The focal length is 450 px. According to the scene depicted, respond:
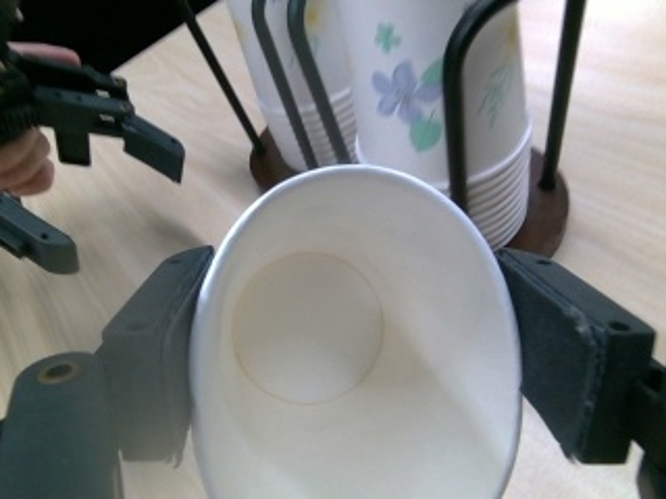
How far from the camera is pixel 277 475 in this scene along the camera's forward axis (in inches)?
3.45

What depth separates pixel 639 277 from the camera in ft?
0.641

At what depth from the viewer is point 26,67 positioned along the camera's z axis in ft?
0.751

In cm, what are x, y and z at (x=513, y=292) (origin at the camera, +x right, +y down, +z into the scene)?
(3.5, 0.8, 8.9)

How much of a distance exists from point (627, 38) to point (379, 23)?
24.2 centimetres

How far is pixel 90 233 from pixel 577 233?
1.031 feet

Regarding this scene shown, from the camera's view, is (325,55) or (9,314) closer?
(325,55)

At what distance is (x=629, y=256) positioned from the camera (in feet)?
0.663

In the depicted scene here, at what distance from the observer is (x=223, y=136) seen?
355 mm

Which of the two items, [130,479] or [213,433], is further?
[130,479]

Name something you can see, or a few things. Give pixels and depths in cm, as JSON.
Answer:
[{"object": "cup", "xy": [311, 333], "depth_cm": 12.2}]

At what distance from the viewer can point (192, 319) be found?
0.250 feet

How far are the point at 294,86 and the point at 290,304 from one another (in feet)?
0.491

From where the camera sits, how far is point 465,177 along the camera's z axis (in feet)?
0.533

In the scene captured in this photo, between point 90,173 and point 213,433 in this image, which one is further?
point 90,173

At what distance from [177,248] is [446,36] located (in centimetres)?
21.3

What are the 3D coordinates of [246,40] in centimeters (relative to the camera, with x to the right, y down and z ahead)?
(-4.4, -10.6, 22.6)

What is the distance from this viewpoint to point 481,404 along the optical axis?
89mm
